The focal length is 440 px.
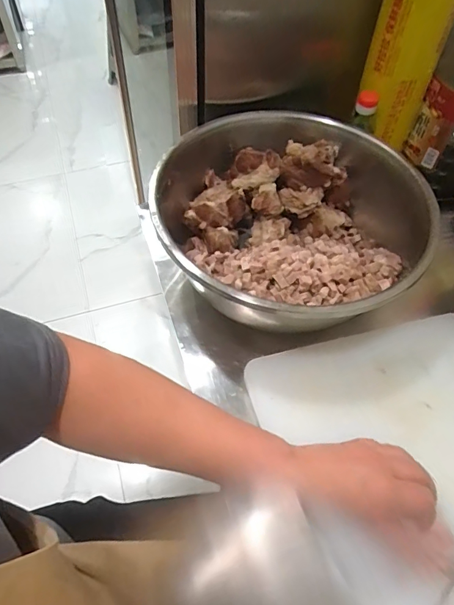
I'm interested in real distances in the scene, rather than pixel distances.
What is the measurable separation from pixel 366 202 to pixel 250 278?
0.896ft

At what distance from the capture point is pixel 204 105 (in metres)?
0.633

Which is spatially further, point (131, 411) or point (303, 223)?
point (303, 223)

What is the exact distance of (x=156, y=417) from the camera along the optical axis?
0.381 metres

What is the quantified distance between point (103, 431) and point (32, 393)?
0.086 meters

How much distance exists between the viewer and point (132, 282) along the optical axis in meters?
1.712

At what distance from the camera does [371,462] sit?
1.317 ft

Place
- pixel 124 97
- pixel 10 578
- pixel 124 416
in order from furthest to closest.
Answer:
pixel 124 97, pixel 124 416, pixel 10 578

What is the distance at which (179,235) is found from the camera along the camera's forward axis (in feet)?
2.179

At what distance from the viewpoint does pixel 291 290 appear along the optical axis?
0.490 metres

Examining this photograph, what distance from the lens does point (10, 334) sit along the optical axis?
316mm

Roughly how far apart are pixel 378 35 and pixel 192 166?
0.302m

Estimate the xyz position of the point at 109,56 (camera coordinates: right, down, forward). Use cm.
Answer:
(-63.6, -132.9, 228.4)

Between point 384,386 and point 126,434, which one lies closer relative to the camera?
point 126,434

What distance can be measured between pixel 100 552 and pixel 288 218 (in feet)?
1.570

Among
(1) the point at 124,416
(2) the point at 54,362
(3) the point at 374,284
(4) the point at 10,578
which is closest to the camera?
(4) the point at 10,578

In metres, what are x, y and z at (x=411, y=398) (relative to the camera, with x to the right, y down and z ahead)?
(0.213, 0.111, 0.519)

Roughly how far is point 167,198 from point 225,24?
43.0 cm

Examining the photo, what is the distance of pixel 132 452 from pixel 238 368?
21.1 cm

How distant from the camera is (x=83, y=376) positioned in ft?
1.215

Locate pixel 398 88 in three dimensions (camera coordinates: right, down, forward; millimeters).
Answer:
(227, -285, 581)

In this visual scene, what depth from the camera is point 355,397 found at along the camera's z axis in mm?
524

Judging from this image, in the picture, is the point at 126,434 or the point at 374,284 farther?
the point at 374,284
